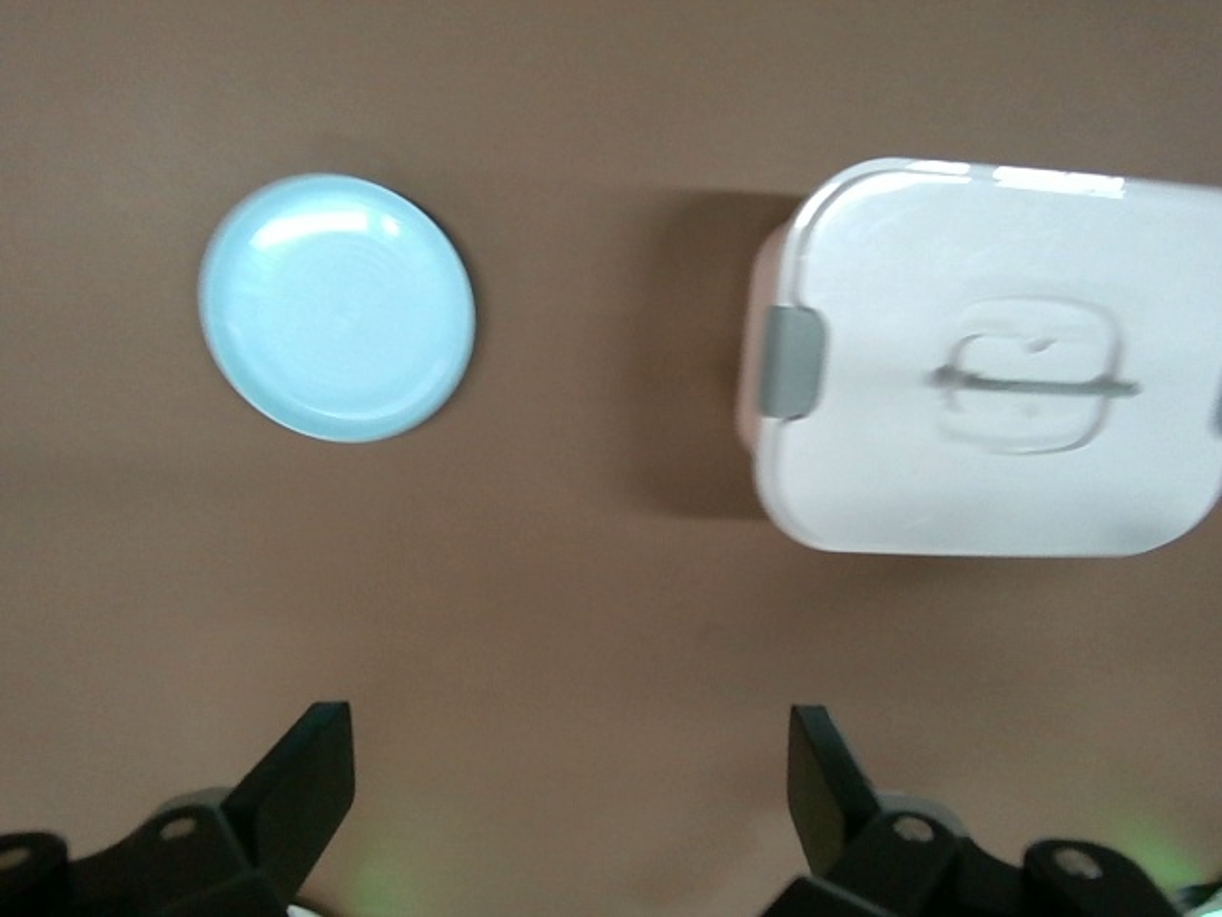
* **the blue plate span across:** 19.0 cm
